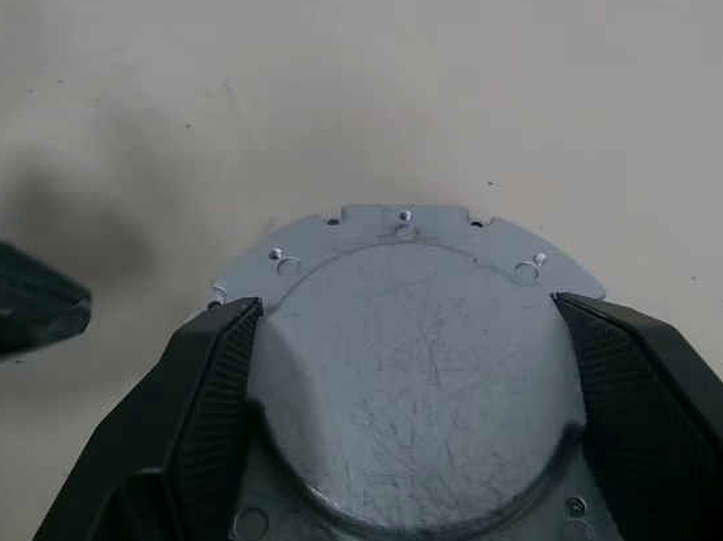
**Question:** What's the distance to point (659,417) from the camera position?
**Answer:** The camera is 6.8 centimetres from point (659,417).

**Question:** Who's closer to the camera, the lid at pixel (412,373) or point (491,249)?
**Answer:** It's the lid at pixel (412,373).

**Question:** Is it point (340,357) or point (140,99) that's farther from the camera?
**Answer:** point (140,99)

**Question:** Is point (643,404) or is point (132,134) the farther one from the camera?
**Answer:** Point (132,134), by depth.

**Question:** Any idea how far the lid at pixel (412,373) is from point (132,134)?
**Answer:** My estimate is 14.1 centimetres.

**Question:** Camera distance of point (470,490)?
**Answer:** Roughly 7.7 centimetres.

